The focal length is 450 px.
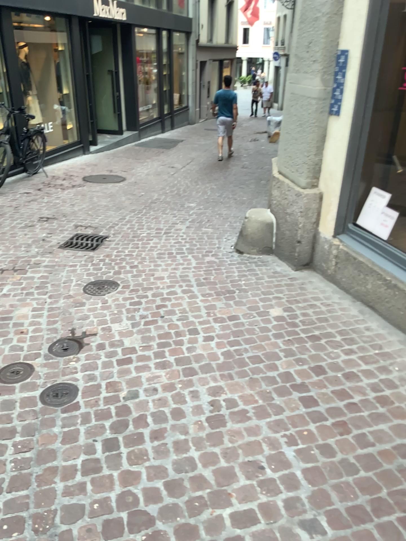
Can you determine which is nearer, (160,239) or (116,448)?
(116,448)

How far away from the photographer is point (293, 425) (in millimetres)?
2193

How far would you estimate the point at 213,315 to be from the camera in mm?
3234

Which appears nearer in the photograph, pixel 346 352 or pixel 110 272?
pixel 346 352

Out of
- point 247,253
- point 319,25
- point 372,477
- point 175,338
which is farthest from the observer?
point 247,253

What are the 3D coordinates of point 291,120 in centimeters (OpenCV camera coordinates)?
(77, -123, 383)

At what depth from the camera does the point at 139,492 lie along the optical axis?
1.84 metres

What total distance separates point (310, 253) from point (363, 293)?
771mm

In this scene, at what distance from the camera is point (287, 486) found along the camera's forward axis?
1.85m

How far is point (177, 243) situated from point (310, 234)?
4.78 feet

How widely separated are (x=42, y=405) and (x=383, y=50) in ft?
10.4

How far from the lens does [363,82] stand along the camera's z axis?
3.13m

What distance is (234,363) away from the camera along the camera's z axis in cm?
269

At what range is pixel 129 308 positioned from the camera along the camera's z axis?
3.34m

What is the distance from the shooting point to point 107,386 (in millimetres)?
2492

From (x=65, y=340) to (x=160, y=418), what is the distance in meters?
1.00

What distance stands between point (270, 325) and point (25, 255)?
2584mm

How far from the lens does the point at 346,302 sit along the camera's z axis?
11.0ft

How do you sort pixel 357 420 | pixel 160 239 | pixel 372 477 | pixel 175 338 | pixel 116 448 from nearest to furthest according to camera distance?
pixel 372 477 < pixel 116 448 < pixel 357 420 < pixel 175 338 < pixel 160 239

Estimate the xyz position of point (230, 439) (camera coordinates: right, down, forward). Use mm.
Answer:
(134, 827, 2113)

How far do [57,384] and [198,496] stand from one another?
3.59 feet

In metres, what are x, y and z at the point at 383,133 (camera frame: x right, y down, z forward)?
(1.36, -0.99, 3.36)

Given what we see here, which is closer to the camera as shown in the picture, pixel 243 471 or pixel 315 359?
pixel 243 471
